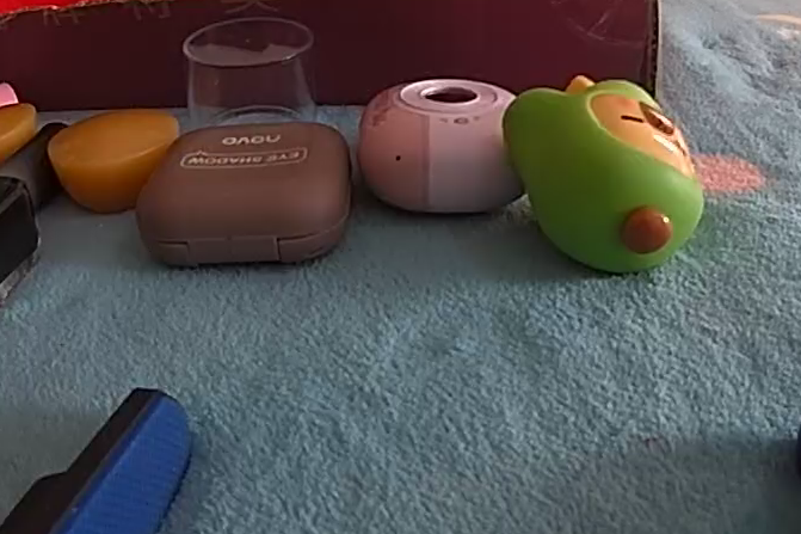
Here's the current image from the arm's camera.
### What's the z-distance of the brown case at 263,190 from the camera? Answer in a sentence.
In this image, the depth of the brown case at 263,190 is roughly 150 mm.

### Before I pick it up, is the green toy at 608,175 wider than 20 mm? Return a boolean.
True

### Compute the depth of the pink round case at 429,136 in camera coordinates. Answer in a sentence.
The camera's distance to the pink round case at 429,136 comes out to 166 mm.

### How far is the green toy at 608,175 from where the picture was taken? Answer in a sentence.
Looking through the camera, the green toy at 608,175 is about 141 mm away.

